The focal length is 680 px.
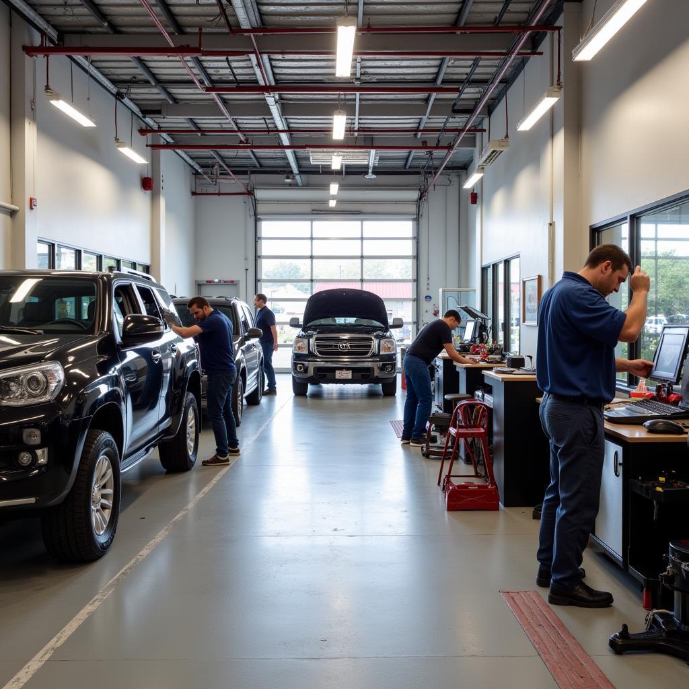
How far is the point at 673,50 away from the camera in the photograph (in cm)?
645

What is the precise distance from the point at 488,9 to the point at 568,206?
121 inches

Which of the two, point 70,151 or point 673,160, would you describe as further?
point 70,151

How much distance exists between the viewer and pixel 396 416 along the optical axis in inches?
416

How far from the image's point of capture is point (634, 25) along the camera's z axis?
7367mm

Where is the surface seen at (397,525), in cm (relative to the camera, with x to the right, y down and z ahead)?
(39, 131, 492)

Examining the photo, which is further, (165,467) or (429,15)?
(429,15)

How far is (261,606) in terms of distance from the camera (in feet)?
11.4

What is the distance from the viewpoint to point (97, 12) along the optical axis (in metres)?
9.59

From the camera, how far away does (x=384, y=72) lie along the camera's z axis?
1202 cm

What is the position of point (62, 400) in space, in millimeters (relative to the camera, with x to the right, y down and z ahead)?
(-1497, 294, 3615)

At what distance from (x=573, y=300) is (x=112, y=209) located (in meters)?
11.8

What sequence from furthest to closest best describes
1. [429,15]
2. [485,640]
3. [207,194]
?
[207,194], [429,15], [485,640]

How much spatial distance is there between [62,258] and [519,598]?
9968 mm

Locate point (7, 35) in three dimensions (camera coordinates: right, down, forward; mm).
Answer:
(-4611, -4224, 9336)

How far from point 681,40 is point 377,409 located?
6.96 metres

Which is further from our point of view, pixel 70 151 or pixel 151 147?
pixel 151 147

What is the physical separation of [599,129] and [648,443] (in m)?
6.21

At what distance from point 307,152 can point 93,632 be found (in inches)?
629

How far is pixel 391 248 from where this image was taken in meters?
20.1

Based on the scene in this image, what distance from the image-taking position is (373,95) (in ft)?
42.4

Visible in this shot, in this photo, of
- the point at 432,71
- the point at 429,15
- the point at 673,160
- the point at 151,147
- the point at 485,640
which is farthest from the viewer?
the point at 151,147

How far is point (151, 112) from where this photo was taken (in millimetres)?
14320
